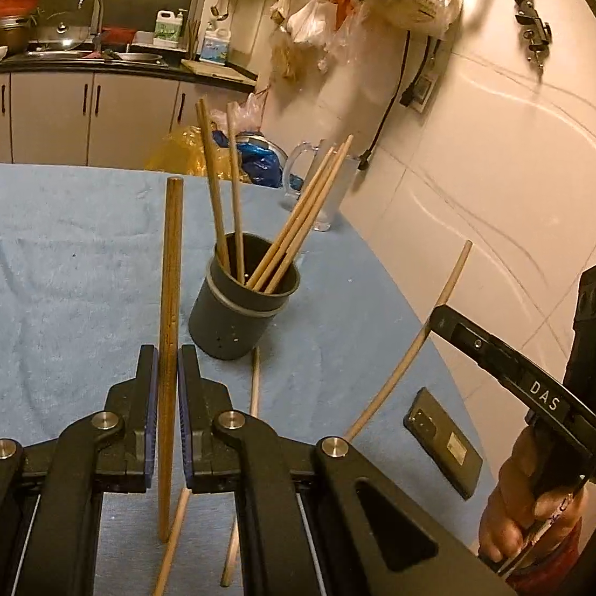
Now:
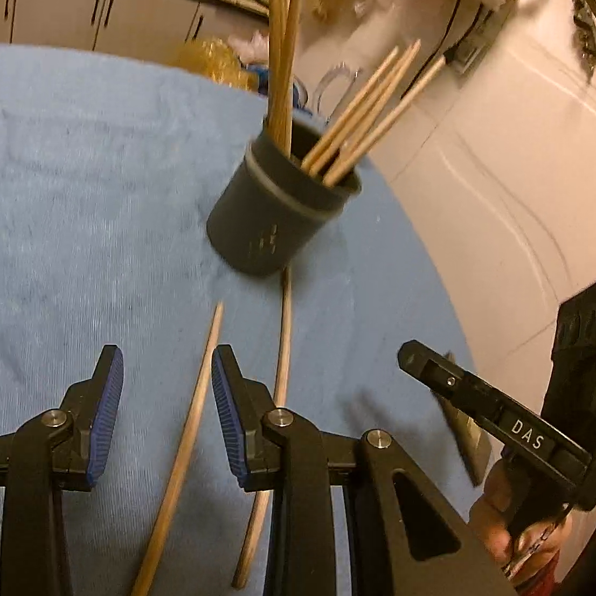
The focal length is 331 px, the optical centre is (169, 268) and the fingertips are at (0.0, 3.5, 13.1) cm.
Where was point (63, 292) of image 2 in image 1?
[86, 387]
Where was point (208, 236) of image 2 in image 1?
[190, 333]
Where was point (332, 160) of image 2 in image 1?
[277, 266]
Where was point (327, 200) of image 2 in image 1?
[270, 302]
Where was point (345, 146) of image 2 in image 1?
[289, 251]
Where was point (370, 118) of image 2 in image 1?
[311, 217]
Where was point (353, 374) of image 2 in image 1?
[322, 426]
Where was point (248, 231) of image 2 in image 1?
[216, 330]
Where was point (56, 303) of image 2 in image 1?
[83, 395]
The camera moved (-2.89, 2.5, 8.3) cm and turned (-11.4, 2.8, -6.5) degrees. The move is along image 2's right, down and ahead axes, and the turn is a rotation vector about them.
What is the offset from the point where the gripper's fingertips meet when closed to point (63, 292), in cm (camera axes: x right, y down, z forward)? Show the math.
In image 1: (86, 387)
Lens distortion: too large to triangulate
Depth by eye: about 19.3 cm
Right of the camera: about -6.4 cm
Down from the camera: about 1.4 cm
From the fingertips = (right, down, depth) - fingertips = (-6.4, 1.4, 19.3) - (0.0, 3.5, 13.1) = (-6.4, -2.1, 6.2) cm
Is that point where the fingertips would close? no
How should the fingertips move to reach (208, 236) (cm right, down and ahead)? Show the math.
In image 1: (190, 333)
Lens distortion: small
Corrected for the turn = (190, 333) rotated by (11.4, -2.8, 6.5) degrees = (170, 267)
Parallax in x = 170 - 208 = -38 px
Pixels from centre = 170 - 169 = 1 px
Depth = (focal length * move right - pixels from centre * move ahead) / parallax = (331 * (-2.89) - 1 * 8.3) / (-38) = (-956.59 - 8.3) / (-38) = -964.89 / (-38) = 25.4 cm
Right of the camera = (x - centre x) * depth / focal length = (208 - 169) * 25.4 / 331 = 3.0 cm
Down from the camera = (y - centre y) * depth / focal length = (236 - 268) * 25.4 / 331 = -2.5 cm
From the fingertips = (right, down, depth) - fingertips = (3.0, -2.5, 25.4) - (0.0, 3.5, 13.1) = (3.0, -6.0, 12.3) cm
Is that point where the fingertips would close? no
